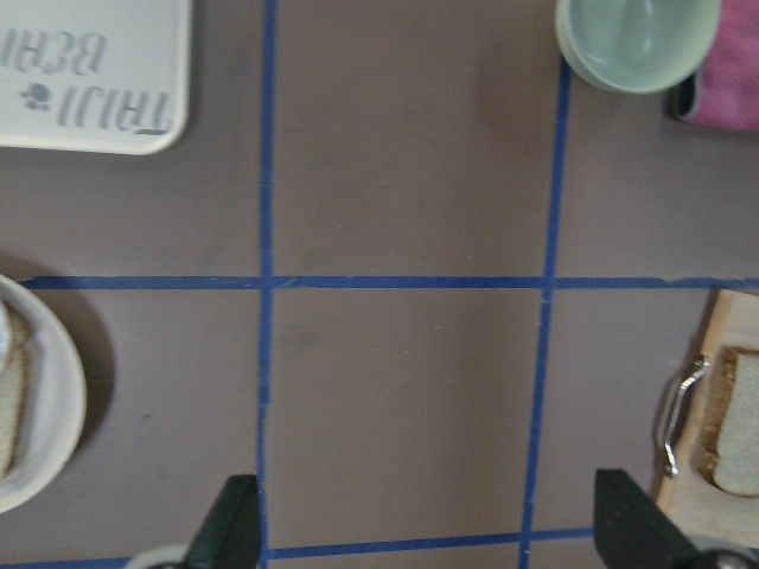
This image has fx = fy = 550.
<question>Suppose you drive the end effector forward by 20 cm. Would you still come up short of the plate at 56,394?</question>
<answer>Yes.</answer>
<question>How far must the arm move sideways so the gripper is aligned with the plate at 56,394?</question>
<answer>Close to 0.27 m to the left.</answer>
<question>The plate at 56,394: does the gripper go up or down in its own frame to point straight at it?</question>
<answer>The gripper should go down.</answer>
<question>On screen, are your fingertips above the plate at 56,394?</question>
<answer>No.</answer>
